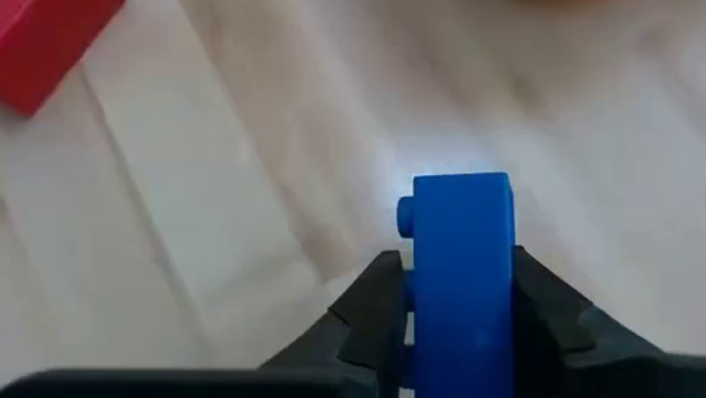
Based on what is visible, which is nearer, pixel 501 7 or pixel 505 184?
pixel 505 184

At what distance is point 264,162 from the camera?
17.6 centimetres

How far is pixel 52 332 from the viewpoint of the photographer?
0.166 meters

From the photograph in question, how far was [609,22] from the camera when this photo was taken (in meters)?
0.184

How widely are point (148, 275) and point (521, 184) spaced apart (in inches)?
5.46

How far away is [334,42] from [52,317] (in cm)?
14.2

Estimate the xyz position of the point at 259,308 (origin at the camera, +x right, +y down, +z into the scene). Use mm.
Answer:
(-32, 38, 165)

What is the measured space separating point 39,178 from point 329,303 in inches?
4.55

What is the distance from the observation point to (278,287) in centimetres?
16.6

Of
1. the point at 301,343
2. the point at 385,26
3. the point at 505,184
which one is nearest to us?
the point at 301,343

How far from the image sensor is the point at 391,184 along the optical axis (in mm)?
173

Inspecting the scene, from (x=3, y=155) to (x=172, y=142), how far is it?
0.203 feet

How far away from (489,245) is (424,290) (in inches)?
0.61

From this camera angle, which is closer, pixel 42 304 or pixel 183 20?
pixel 42 304

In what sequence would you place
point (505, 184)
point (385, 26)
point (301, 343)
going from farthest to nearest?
point (385, 26) → point (505, 184) → point (301, 343)

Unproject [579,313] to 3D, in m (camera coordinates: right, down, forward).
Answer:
(0.036, 0.018, 0.071)

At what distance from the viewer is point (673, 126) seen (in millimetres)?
174

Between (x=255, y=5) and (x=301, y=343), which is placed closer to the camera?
(x=301, y=343)

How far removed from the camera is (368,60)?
18.4 cm

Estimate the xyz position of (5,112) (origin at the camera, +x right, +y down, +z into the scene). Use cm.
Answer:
(-13.1, -3.3, 18.4)

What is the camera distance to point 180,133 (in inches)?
7.07

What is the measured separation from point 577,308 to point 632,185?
0.401ft

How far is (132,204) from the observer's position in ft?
0.572
